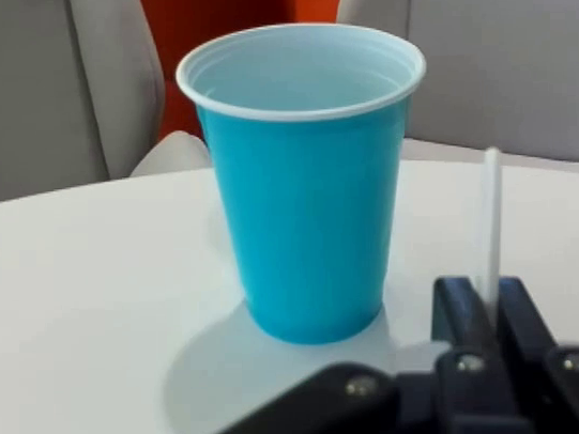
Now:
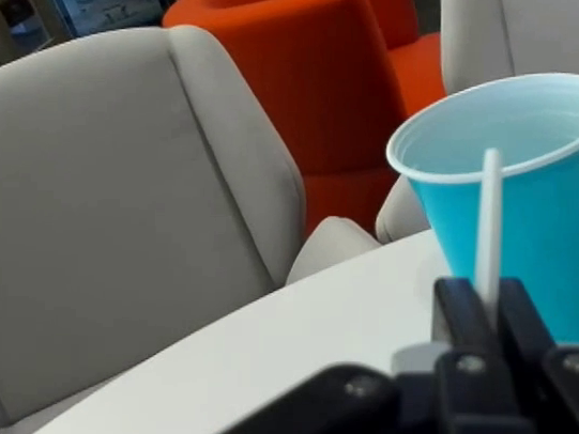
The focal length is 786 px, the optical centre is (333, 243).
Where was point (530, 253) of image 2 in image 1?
[305, 206]
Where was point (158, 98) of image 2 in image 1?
out of view
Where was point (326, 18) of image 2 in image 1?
out of view
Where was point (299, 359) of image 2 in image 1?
[66, 262]
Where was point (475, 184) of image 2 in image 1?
[257, 122]
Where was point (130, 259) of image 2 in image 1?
out of view
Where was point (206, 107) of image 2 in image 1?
out of view
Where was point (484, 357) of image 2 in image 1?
on the gripper
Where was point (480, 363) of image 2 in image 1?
on the gripper
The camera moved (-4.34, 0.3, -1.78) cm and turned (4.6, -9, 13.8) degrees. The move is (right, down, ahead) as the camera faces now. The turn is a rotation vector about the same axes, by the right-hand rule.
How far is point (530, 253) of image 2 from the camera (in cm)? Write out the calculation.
Match in image 1: (305, 206)
Lens distortion: small
With the camera's turn undone = (305, 206) rotated by (-4.6, 9, -13.8) degrees = (427, 262)
Shift in x = 427 - 530 = -103 px
Pixels from centre = 427 - 333 = 94 px
Depth = (focal length × move right - pixels from centre × move ahead) / shift = (786 × (-4.34) - 94 × (-1.78)) / (-103) = (-3411.24 - (-167.32)) / (-103) = -3243.92 / (-103) = 31.5 cm
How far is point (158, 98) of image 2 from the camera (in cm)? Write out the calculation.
Match in image 1: out of view, so can't triangulate
Depth by eye ≈ 96.5 cm
